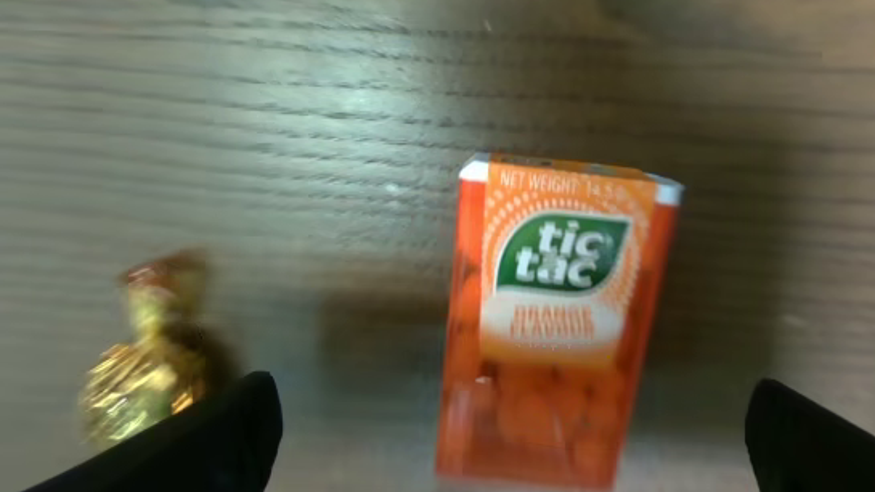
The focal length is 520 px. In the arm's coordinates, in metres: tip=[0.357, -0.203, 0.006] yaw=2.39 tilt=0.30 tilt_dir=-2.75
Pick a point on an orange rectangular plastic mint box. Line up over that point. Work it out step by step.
Orange rectangular plastic mint box: pixel (554, 322)
Where the gripper would land: (503, 406)
Gap right in the picture ~ 0.009 m
Gap up in the picture ~ 0.017 m
Picture right, in the arm's axes = (cos(yaw), sin(yaw)) = (cos(2.39), sin(2.39)) = (-0.731, 0.683)
Picture up, in the arm's axes = (-sin(yaw), cos(yaw)) = (-0.683, -0.731)
Move = gap right * picture right + gap up * picture up = 0.009 * (-0.731, 0.683) + 0.017 * (-0.683, -0.731) = (-0.018, -0.006) m
New position = tip + move = (0.357, -0.203) + (-0.018, -0.006) = (0.339, -0.209) m
Length of the move = sqrt((-0.018)**2 + (-0.006)**2) = 0.019 m
Lined up before moving (within 0.02 m)? 0.019 < 0.02, so yes
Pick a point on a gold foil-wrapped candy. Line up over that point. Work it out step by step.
Gold foil-wrapped candy: pixel (153, 352)
Where the gripper would land: (503, 406)
Gap right in the picture ~ -0.068 m
Gap up in the picture ~ 0.007 m
Picture right, in the arm's axes = (cos(yaw), sin(yaw)) = (cos(2.39), sin(2.39)) = (-0.731, 0.683)
Picture up, in the arm's axes = (-sin(yaw), cos(yaw)) = (-0.683, -0.731)
Move = gap right * picture right + gap up * picture up = -0.068 * (-0.731, 0.683) + 0.007 * (-0.683, -0.731) = (0.045, -0.052) m
New position = tip + move = (0.357, -0.203) + (0.045, -0.052) = (0.402, -0.255) m
Length of the move = sqrt(0.045**2 + (-0.052)**2) = 0.069 m
Lined up before moving (within 0.02 m)? 0.069 >= 0.02, so no
